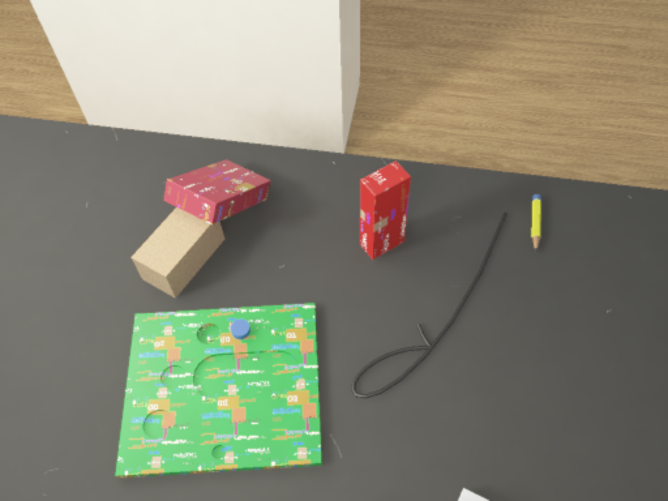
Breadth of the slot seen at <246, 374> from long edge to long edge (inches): 2.1
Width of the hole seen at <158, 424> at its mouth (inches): 1.2
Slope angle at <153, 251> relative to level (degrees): 0
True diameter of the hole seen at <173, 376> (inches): 1.1
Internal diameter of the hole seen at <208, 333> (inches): 1.0
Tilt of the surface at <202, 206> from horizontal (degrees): 56
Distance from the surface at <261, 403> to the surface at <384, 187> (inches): 10.4
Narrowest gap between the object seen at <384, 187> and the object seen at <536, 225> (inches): 6.1
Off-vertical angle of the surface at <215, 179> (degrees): 57
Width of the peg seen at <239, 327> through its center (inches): 0.8
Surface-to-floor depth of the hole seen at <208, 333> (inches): 0.3
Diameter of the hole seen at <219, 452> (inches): 0.6
